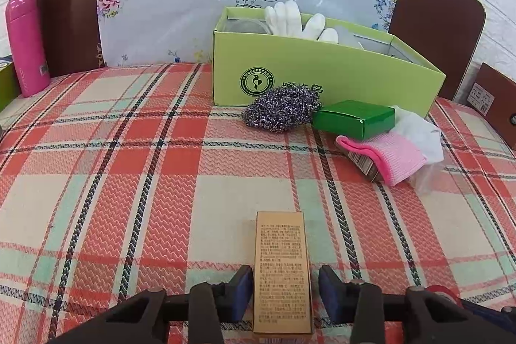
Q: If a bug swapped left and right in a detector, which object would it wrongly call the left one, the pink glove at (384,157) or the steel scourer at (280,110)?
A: the pink glove
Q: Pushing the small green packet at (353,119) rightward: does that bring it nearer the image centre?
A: no
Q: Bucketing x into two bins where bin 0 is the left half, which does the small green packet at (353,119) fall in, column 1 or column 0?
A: column 1
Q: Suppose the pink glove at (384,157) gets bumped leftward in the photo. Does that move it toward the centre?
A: yes
